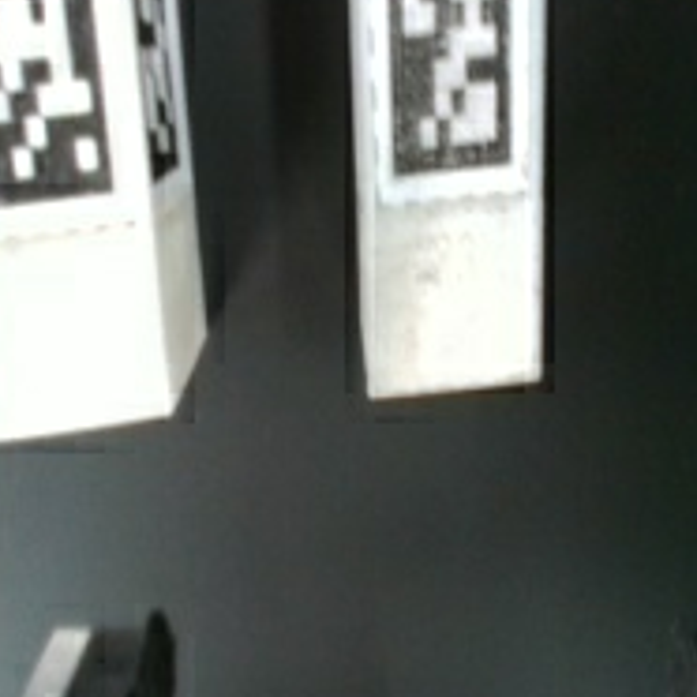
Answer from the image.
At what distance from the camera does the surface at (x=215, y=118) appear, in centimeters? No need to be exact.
12 centimetres
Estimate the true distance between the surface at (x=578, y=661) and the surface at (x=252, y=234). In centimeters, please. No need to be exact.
10 centimetres
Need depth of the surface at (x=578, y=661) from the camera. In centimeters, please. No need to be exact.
15 centimetres
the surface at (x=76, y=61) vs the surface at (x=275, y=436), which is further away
the surface at (x=275, y=436)
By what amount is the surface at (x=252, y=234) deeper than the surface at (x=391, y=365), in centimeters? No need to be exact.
3 centimetres
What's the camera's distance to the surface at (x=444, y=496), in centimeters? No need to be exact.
14 centimetres
